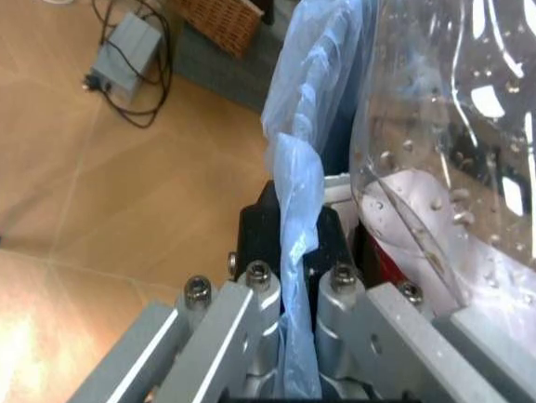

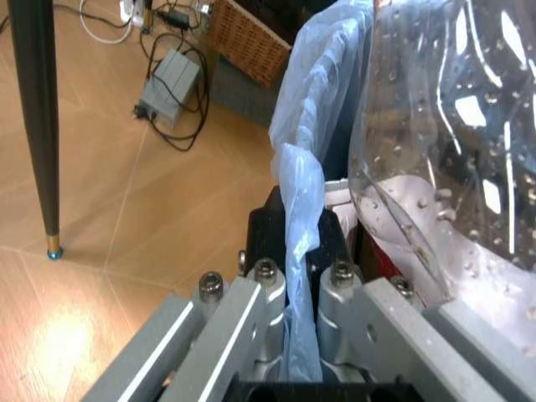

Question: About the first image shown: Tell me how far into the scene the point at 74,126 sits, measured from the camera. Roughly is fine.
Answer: Estimated at 88 cm.

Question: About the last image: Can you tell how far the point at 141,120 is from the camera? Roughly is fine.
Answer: Roughly 98 cm from the viewpoint.

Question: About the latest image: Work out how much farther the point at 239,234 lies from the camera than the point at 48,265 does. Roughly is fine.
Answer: Depth difference is 25 cm.

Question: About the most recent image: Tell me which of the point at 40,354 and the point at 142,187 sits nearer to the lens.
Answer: The point at 40,354, by the look of it.

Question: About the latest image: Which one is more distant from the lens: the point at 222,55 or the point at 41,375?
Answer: The point at 222,55 is the more distant one.

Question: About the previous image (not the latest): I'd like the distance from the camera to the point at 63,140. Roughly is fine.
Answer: The depth is 85 cm.

